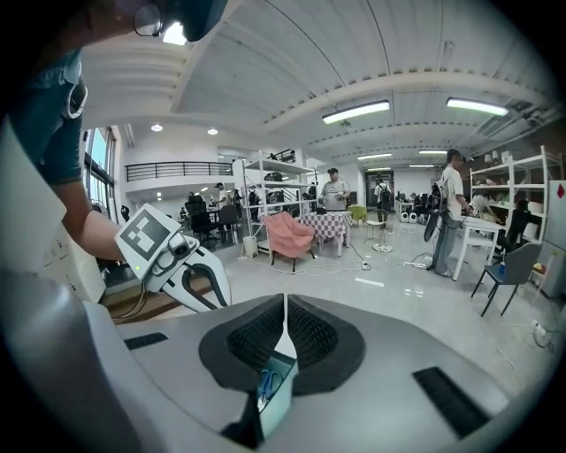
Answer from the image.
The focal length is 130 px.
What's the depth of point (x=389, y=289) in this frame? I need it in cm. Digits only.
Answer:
133.1
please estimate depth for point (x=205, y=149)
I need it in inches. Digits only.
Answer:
265.0
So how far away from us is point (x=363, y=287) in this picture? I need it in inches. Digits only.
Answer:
59.0
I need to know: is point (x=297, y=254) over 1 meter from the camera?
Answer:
yes
